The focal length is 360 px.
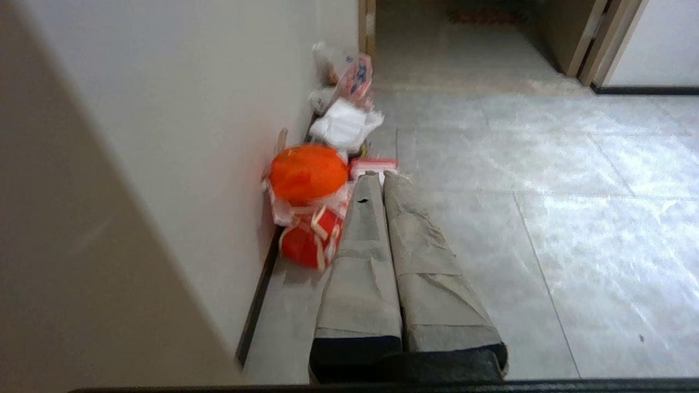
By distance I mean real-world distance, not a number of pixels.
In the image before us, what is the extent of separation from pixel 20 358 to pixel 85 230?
0.060 meters

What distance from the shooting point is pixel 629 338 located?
839 mm

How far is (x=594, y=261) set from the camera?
1.006m

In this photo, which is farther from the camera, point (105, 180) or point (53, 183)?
point (105, 180)

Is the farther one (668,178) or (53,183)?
(668,178)

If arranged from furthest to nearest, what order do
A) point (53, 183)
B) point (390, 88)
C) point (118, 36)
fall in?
point (390, 88) > point (118, 36) > point (53, 183)

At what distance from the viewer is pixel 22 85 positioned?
0.482ft

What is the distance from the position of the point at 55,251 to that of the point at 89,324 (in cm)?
4.4

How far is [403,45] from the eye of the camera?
7.668 ft

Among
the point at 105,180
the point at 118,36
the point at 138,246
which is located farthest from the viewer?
the point at 118,36

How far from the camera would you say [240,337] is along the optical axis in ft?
2.726

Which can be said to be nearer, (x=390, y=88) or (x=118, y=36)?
(x=118, y=36)

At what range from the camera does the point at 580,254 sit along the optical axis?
1.027m

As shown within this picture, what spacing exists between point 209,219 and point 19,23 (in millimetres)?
527

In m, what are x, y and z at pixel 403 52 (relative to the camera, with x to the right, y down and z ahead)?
(0.336, -0.941, 2.235)

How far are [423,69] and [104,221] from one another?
6.755 ft

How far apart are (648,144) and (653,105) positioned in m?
0.389

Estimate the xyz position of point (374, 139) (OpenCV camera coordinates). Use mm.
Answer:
(101, -264, 1503)

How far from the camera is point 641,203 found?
1174mm

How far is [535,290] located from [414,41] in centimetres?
195.6

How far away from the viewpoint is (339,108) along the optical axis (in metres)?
1.389

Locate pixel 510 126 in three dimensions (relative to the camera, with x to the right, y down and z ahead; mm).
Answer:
(700, -332, 1556)

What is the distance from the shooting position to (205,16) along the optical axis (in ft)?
1.975
